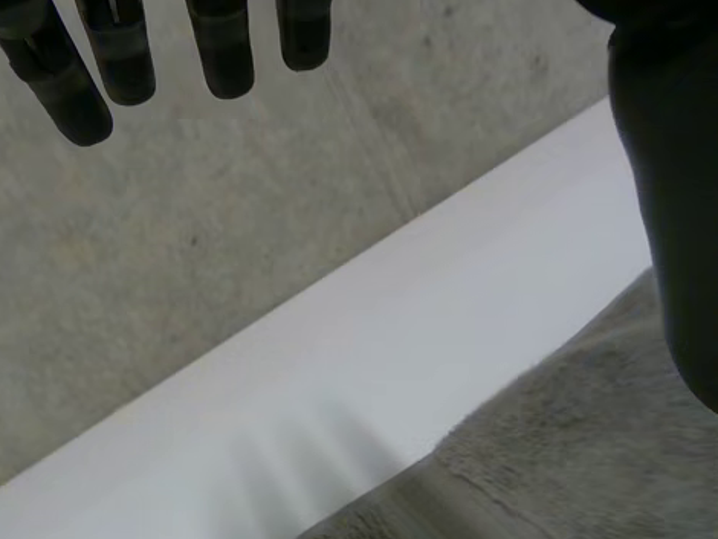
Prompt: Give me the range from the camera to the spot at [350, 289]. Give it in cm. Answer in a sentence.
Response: The spot at [350, 289] sits 53.7 cm from the camera.

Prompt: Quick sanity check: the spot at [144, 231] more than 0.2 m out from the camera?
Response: yes

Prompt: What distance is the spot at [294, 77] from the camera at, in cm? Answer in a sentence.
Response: The spot at [294, 77] appears at a camera distance of 58.1 cm.

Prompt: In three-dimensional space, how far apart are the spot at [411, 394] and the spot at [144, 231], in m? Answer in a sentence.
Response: The segment joining the spot at [411, 394] and the spot at [144, 231] has a length of 0.335 m.

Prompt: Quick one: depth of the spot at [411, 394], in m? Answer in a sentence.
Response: From the lens, the spot at [411, 394] is about 0.325 m away.

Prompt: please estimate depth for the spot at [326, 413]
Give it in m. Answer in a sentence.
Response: The spot at [326, 413] has a depth from the camera of 0.352 m.

